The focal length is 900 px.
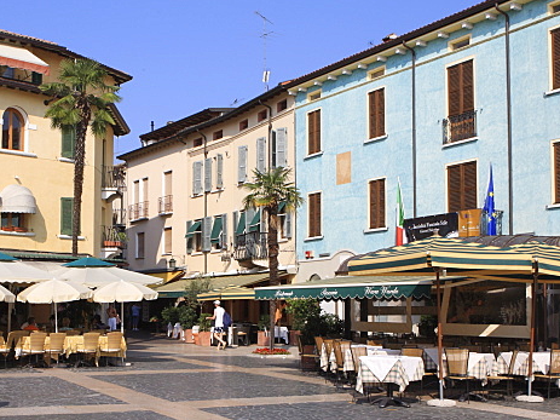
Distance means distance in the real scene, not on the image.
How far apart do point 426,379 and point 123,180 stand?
36154 millimetres

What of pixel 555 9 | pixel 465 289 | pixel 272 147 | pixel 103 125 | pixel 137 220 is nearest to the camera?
pixel 465 289

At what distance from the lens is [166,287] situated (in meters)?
41.7

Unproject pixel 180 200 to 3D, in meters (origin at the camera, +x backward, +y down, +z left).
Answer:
(-45.13, -0.48, 4.97)

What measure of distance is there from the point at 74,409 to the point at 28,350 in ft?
27.7

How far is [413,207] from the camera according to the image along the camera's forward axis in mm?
29040

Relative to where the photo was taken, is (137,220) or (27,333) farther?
(137,220)

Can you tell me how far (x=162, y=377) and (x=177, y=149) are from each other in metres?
27.5

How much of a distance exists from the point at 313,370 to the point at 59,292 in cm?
633

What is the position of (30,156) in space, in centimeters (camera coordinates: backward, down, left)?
(-3100, -187, 872)

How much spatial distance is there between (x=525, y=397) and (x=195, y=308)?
78.1 ft

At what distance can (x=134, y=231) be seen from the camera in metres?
50.3

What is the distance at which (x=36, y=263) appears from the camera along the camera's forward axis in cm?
2879

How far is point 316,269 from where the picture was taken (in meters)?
33.1

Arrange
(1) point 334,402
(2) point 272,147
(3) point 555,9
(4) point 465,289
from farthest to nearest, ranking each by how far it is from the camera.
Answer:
(2) point 272,147
(3) point 555,9
(4) point 465,289
(1) point 334,402

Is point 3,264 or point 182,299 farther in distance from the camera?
point 182,299

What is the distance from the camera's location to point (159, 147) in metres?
47.7

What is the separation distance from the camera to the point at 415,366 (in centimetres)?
1495

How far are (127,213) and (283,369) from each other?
30.0 meters

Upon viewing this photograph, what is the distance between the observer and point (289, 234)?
35.6m

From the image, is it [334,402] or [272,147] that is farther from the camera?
[272,147]

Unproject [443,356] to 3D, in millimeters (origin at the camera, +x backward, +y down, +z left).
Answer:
(-15833, 2492, -2751)

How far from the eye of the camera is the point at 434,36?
93.6 ft
